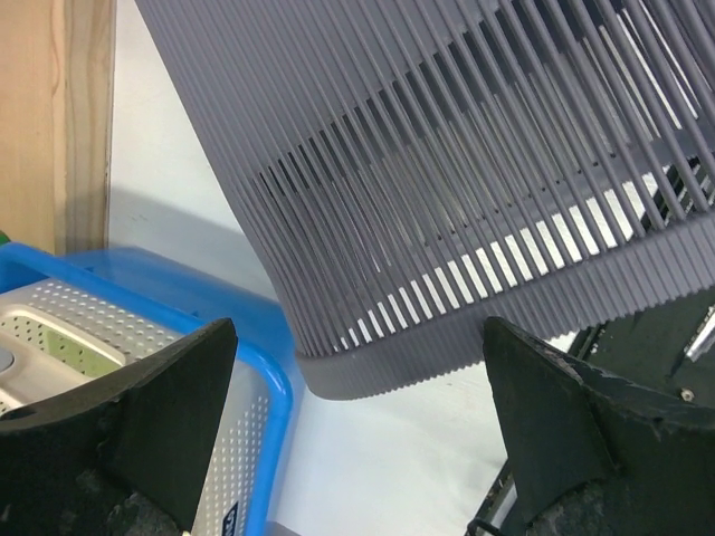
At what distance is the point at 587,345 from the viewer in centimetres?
36.2

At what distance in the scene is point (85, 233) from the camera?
1.535ft

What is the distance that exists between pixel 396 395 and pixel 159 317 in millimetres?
236

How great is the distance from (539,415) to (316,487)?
1.568 feet

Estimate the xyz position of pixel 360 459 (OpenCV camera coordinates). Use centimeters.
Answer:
(-0.5, 21.2, 47.8)

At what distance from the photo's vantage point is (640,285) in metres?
0.123

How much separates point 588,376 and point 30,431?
0.098 meters

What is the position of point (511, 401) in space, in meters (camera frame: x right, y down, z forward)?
(0.041, 0.037, 0.121)

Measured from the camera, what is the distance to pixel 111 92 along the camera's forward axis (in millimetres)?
434

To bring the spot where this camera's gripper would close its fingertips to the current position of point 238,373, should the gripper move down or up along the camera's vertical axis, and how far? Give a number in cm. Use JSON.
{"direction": "down", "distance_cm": 6.5}

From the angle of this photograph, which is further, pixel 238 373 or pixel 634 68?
pixel 238 373

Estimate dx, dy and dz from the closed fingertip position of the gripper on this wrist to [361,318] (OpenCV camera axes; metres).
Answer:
(0.001, 0.000, 0.012)

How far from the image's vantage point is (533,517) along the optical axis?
0.349ft

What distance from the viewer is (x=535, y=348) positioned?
4.28 inches

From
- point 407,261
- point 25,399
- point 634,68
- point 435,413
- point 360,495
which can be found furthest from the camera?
point 360,495

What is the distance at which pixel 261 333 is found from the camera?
36.5 cm

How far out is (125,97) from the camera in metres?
0.434

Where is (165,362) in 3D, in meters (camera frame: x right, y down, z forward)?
(-0.046, 0.022, 0.101)

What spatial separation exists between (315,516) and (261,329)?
11.66 inches

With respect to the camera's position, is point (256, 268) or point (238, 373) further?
point (256, 268)

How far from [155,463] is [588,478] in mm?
86

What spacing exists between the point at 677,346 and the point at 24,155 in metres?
0.684

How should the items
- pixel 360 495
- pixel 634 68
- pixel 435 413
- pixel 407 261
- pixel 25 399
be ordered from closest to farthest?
pixel 634 68 → pixel 407 261 → pixel 25 399 → pixel 435 413 → pixel 360 495

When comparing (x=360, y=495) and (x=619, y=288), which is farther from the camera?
(x=360, y=495)

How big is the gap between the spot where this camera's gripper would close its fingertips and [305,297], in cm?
2.8

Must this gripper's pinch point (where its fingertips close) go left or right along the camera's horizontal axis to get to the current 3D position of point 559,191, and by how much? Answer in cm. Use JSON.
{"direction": "right", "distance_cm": 5.9}

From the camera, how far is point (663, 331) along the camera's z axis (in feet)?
1.106
